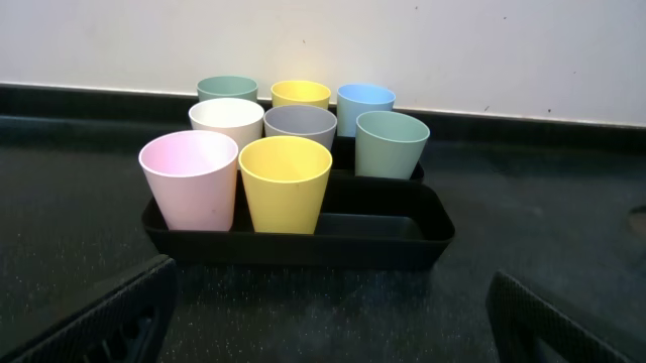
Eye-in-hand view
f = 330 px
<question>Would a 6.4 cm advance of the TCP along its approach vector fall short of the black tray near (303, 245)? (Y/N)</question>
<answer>Y</answer>
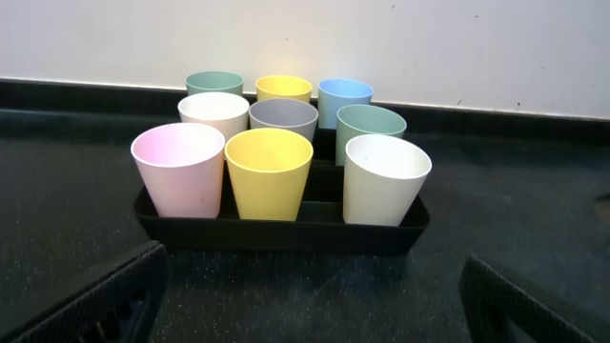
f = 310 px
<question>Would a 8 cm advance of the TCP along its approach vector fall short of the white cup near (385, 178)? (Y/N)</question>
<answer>Y</answer>
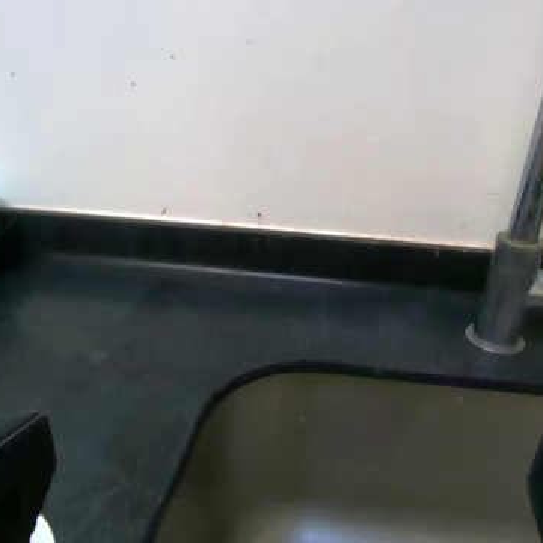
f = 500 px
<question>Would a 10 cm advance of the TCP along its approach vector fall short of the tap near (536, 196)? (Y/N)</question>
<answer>Y</answer>
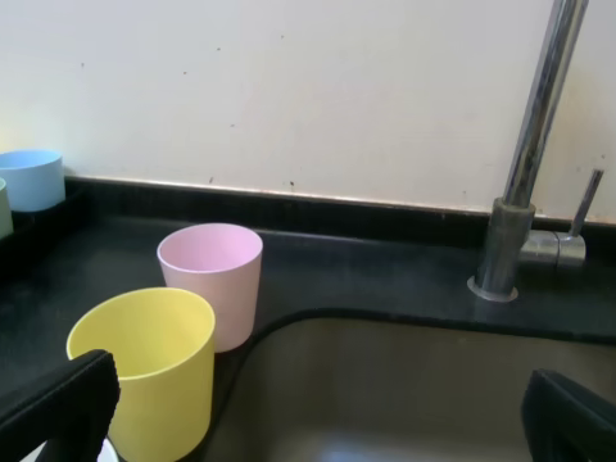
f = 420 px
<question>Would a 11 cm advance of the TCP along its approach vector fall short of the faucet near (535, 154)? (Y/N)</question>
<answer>Y</answer>
